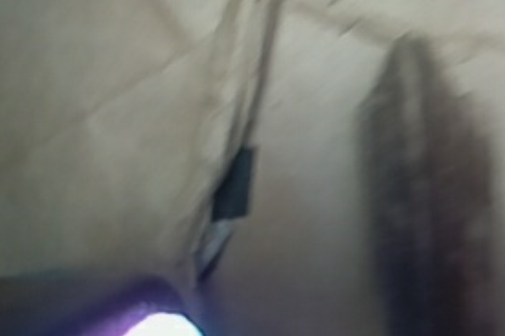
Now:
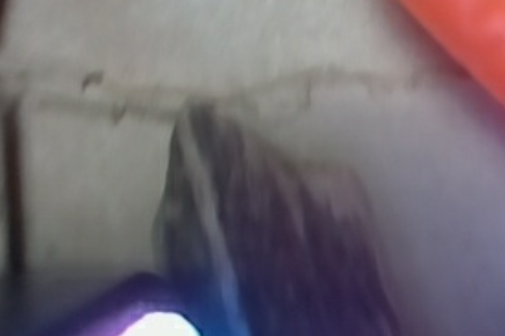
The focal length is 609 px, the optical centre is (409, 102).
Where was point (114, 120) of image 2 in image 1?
[342, 31]
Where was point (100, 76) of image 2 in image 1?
out of view
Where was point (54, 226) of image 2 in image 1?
[283, 91]
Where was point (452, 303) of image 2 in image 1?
out of view
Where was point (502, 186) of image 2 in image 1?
out of view
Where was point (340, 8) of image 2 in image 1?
out of view
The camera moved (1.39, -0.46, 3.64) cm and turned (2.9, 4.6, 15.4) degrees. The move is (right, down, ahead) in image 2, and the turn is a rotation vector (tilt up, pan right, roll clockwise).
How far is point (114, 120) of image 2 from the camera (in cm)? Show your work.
In image 1: (342, 31)
Lens distortion: too large to triangulate
Depth by eye ≈ 7.7 cm
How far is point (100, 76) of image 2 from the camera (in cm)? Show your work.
In image 1: out of view, so can't triangulate
Depth by eye ≈ 7.6 cm
